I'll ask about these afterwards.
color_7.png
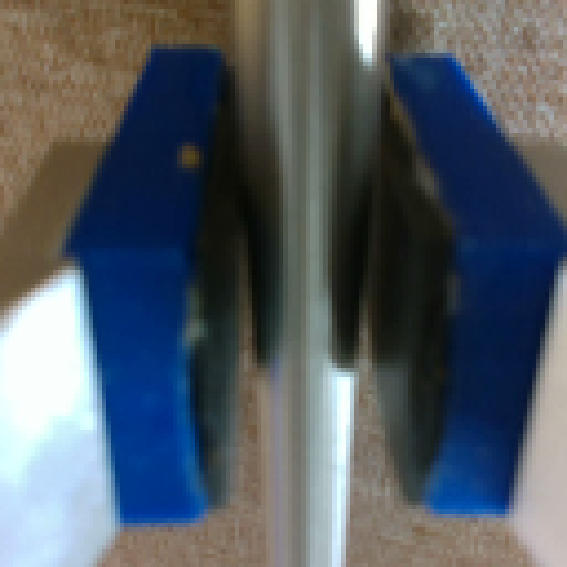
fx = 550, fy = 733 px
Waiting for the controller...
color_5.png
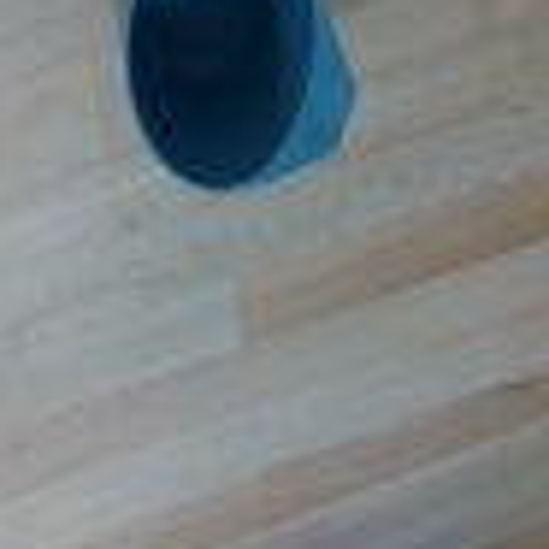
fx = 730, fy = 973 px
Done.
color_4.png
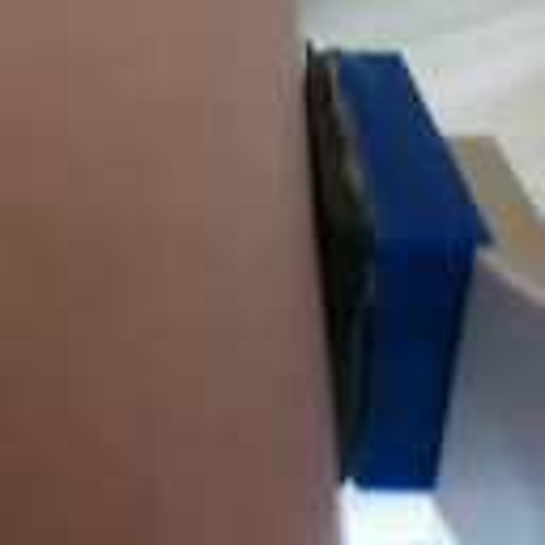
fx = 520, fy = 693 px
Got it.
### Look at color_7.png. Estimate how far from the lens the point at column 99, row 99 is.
That's 0.271 m.

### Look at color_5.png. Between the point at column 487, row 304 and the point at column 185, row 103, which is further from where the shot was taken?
The point at column 487, row 304, it's more distant.

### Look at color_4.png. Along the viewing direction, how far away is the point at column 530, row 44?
It's 0.118 m away.

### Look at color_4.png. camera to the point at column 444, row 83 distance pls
Somewhere near 0.122 m.

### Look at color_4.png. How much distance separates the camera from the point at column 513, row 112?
I'd estimate 0.125 m.

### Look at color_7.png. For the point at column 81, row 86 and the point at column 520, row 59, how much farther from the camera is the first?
0.040 m more distance.

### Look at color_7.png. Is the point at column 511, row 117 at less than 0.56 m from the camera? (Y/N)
Y

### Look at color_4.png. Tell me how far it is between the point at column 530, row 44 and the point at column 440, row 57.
I'd say 0.020 m.

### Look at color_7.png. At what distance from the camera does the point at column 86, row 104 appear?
About 0.273 m from the camera.

